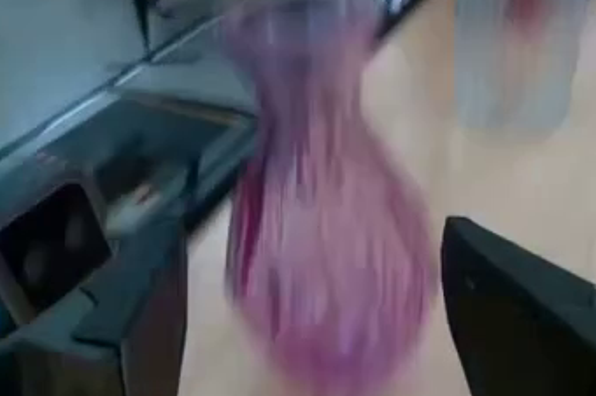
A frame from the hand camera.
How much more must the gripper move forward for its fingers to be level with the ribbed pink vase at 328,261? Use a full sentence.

Along where the gripper points, the separation between its tips and the ribbed pink vase at 328,261 is 26 millimeters.

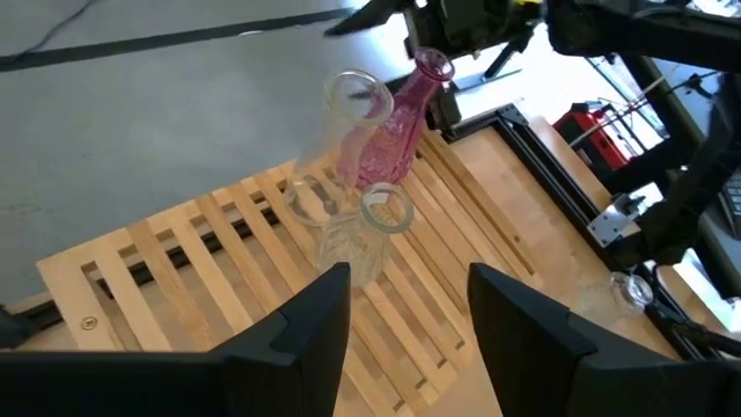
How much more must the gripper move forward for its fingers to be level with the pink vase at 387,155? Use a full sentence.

Along where the gripper points, the separation between its tips and the pink vase at 387,155 is 255 millimeters.

